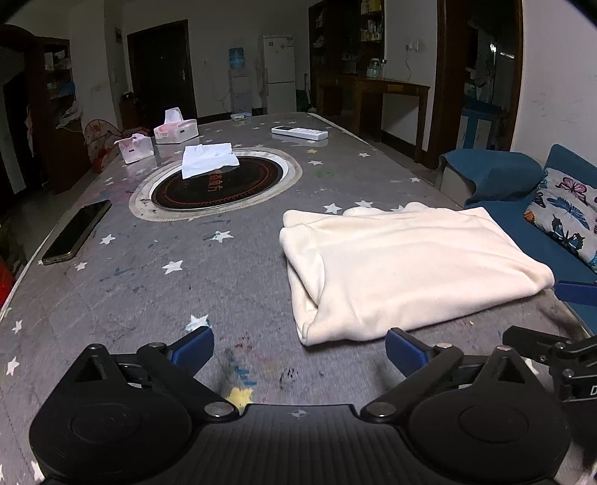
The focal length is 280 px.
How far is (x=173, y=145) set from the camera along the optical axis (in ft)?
2.193

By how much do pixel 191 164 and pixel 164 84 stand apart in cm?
442.0

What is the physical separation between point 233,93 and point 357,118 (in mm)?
2965

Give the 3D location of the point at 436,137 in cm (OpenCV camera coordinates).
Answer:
(117.5, -107.8, 201.6)

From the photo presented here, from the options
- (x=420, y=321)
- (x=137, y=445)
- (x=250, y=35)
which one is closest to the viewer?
(x=137, y=445)

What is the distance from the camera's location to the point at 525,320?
7.58 inches

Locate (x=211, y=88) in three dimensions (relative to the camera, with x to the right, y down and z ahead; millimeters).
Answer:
(-1454, -2854, 3734)

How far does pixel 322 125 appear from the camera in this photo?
727mm

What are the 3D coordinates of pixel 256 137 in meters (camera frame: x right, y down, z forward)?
(-0.111, -0.313, 0.641)

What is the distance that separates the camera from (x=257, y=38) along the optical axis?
3.366m

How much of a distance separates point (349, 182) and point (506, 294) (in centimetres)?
28.1

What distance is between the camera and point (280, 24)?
128.98 inches

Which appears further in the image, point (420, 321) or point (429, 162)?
point (429, 162)

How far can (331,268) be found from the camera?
21.4cm

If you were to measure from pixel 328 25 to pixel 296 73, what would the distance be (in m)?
1.016

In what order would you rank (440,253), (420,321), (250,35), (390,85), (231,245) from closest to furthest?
(420,321), (440,253), (231,245), (390,85), (250,35)

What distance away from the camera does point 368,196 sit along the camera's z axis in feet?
1.211

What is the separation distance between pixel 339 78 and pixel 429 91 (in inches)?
31.06

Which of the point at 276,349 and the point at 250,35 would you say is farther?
the point at 250,35

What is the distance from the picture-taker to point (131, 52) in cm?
283.2

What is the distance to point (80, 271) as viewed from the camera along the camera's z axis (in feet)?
0.867

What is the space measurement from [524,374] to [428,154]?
8.399 ft

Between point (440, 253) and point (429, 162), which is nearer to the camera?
point (440, 253)
